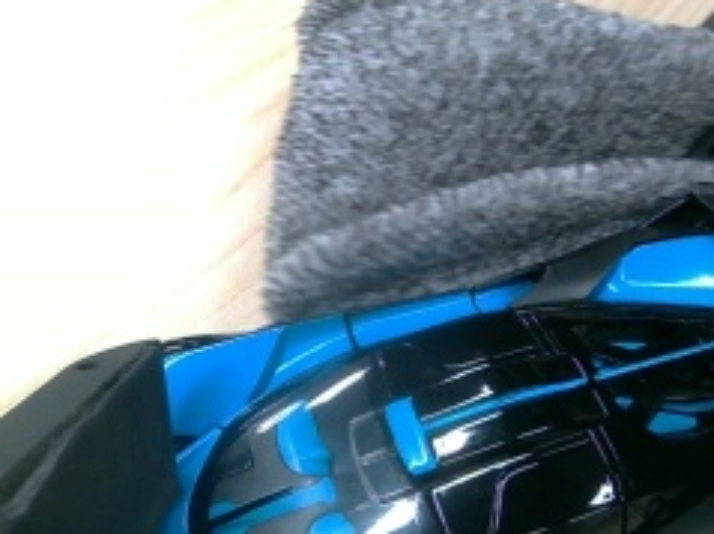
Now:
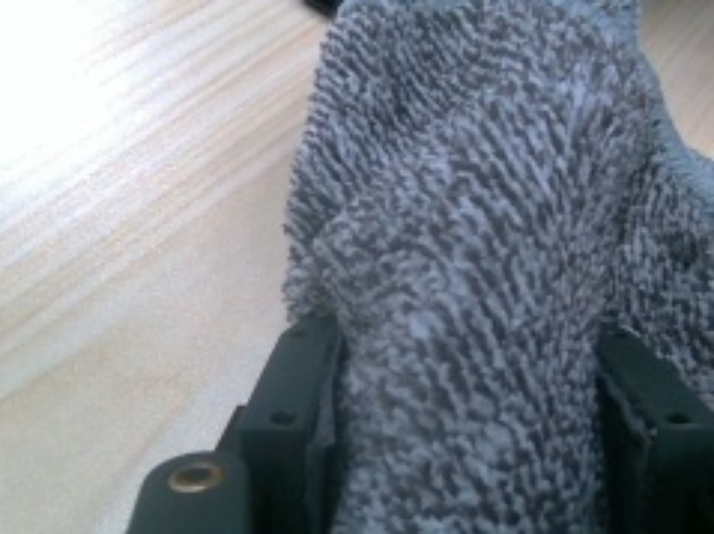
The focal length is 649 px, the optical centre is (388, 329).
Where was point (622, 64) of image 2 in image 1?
moved
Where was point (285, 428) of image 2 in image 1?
moved
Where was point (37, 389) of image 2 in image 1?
out of view
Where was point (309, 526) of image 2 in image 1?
moved
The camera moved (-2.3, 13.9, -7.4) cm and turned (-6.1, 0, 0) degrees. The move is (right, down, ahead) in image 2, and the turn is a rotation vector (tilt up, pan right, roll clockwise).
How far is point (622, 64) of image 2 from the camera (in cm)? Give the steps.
Same point in image 1: it moved, so can't triangulate
Depth by eye ≈ 8.9 cm
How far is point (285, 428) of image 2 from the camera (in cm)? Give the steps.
Same point in image 1: it moved, so can't triangulate
Depth by eye ≈ 7.0 cm
